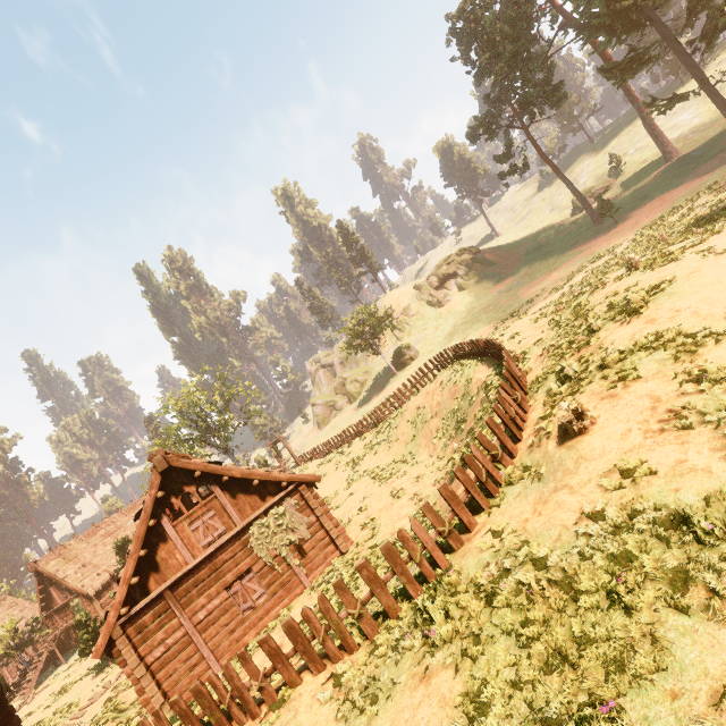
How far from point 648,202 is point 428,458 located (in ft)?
121

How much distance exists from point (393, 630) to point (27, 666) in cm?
3840

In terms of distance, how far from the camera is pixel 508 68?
41000 mm

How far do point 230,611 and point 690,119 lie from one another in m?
75.5

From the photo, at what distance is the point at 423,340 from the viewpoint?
51969mm

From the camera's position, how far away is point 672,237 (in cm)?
2066

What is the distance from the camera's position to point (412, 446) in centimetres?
2298

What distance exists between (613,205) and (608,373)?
38.6 meters

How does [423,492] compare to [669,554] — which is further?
[423,492]

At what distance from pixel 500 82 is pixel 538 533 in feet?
163

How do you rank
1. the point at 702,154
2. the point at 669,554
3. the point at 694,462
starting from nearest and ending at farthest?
the point at 669,554 < the point at 694,462 < the point at 702,154

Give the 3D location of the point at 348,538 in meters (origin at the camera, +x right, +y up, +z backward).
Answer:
(-0.62, -7.69, -15.92)

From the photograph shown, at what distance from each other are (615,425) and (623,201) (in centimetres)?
4798

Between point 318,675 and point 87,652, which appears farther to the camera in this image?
point 87,652

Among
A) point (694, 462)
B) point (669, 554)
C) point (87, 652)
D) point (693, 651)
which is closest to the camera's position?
point (693, 651)

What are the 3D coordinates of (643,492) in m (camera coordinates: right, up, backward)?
(4.52, -2.09, -5.84)

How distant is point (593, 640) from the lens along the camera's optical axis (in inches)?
174

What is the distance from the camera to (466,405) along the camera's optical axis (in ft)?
58.5

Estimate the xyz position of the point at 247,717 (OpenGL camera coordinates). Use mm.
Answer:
(-2462, -7580, -7762)

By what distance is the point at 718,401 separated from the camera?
20.8ft

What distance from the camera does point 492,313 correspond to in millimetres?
40938

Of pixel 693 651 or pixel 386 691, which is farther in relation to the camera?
pixel 386 691

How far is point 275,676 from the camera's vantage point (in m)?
10.2
